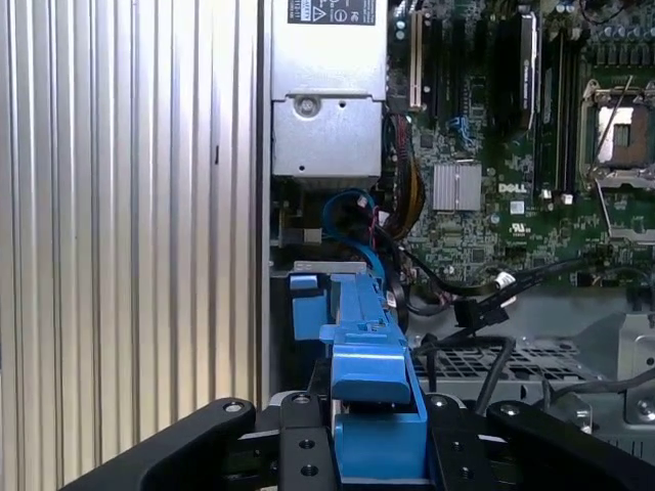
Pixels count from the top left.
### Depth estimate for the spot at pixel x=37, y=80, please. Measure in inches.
15.4 in

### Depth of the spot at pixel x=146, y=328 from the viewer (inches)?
15.9 in

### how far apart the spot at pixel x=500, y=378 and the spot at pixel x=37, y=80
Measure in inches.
19.8 in

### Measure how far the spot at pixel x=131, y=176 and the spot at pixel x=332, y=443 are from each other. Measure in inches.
15.0 in

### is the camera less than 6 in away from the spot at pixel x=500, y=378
No

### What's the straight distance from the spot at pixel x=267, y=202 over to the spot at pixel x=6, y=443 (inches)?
16.2 in

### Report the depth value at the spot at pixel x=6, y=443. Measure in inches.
16.1 in

